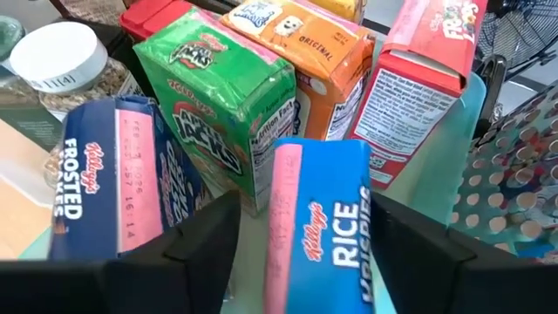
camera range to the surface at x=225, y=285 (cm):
8.6
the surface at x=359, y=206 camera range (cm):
8.0
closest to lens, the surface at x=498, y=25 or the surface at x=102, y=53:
surface at x=102, y=53
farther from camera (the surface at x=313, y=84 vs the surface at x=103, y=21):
surface at x=103, y=21
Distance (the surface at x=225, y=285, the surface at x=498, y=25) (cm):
154.1
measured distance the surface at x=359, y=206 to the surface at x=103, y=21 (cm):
25.1
